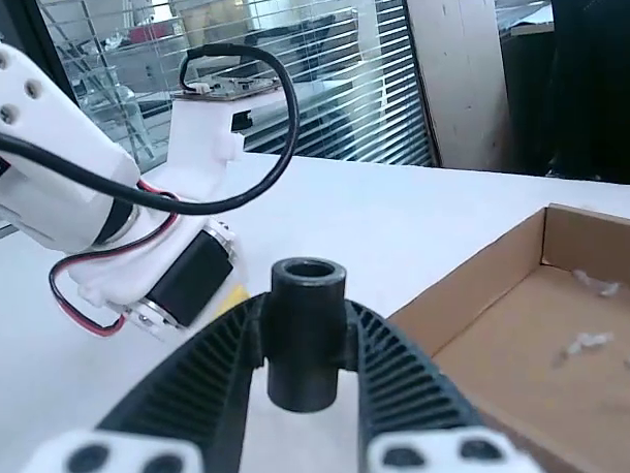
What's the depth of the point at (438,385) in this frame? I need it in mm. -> 90
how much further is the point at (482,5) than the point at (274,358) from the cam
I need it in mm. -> 821
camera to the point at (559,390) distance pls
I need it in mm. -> 209
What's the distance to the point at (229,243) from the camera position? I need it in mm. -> 198
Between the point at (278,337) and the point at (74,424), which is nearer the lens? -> point at (278,337)
